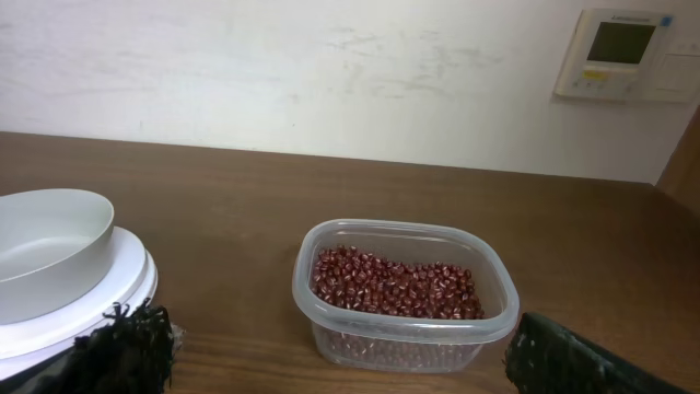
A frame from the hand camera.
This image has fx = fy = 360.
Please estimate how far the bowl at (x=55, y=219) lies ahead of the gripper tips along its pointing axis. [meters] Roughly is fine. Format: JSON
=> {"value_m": 0.19}
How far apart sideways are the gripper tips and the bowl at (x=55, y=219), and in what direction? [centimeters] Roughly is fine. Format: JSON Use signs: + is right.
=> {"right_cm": -25}
